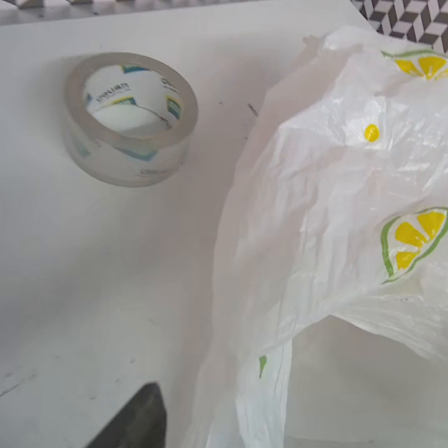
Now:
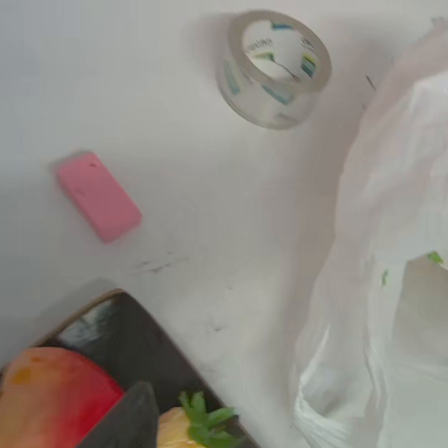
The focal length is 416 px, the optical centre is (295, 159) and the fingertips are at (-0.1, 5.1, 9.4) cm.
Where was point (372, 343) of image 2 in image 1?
out of view
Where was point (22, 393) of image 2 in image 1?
out of view
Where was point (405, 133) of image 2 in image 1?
[272, 186]
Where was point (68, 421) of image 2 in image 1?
out of view
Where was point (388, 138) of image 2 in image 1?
[255, 194]
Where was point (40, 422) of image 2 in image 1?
out of view
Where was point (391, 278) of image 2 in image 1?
[270, 364]
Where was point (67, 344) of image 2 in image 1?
out of view
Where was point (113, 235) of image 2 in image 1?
out of view
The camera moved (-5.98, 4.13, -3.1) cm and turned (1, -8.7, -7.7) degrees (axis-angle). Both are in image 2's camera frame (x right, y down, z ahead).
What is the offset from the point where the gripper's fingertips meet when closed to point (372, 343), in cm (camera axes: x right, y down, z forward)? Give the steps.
Match in image 1: out of view, so can't triangulate
Depth ≈ 25.5 cm
Right of the camera ≈ 4.6 cm
Down from the camera ≈ 10.5 cm
Offset = (right, down, depth) - fingertips = (4.6, 10.5, 25.5) - (-0.1, 5.1, 9.4) = (4.7, 5.4, 16.1) cm
Is that point where the fingertips would close? no
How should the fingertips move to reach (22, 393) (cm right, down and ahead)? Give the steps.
Match in image 1: out of view, so can't triangulate
Depth ≈ 19.4 cm
Right of the camera ≈ -12.9 cm
Down from the camera ≈ 10.3 cm
Offset = (right, down, depth) - fingertips = (-12.9, 10.3, 19.4) - (-0.1, 5.1, 9.4) = (-12.8, 5.2, 10.0) cm
Is that point where the fingertips would close? no
